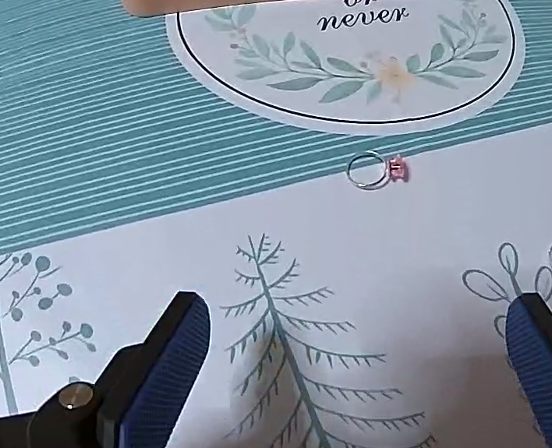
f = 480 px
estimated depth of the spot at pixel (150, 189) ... 183 mm
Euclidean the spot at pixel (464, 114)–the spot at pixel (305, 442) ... 154 mm
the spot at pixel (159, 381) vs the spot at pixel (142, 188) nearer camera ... the spot at pixel (159, 381)
